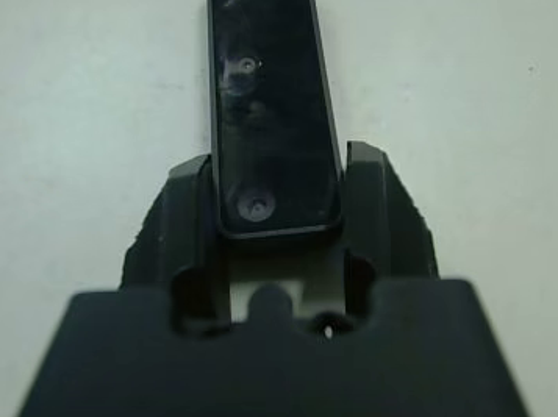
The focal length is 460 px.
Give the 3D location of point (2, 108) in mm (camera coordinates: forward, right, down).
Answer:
(146, -88, -32)

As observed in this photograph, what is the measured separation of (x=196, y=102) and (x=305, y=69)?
1.71 inches

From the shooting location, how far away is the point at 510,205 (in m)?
0.13

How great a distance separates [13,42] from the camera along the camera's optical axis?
0.15m

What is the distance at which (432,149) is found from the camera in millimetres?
139

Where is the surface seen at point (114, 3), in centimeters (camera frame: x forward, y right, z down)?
(15.7, -5.7, -7.1)

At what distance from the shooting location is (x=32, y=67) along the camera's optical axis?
0.492 feet

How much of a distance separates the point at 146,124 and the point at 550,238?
0.12m

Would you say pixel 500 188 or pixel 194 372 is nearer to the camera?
pixel 194 372

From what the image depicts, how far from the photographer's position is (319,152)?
0.11m

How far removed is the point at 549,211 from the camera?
5.23 inches

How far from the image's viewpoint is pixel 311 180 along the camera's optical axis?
0.353 feet

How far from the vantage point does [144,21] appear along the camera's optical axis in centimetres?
15.5

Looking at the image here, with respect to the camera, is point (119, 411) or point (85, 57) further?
point (85, 57)

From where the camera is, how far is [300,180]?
4.24 inches

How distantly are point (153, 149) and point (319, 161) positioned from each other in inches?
2.29

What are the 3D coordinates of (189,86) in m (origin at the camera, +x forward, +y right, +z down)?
(0.147, -0.029, -0.039)

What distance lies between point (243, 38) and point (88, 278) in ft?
0.26

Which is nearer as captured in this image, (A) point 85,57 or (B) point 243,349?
(B) point 243,349
